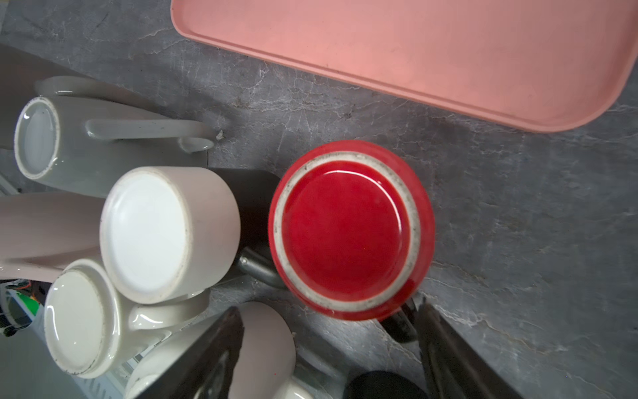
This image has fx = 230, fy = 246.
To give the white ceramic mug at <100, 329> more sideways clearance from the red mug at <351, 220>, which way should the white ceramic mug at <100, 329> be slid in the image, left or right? left
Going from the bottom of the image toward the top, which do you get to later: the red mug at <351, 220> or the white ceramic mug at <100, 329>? the red mug
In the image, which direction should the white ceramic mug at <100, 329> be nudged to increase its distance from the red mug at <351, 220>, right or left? left
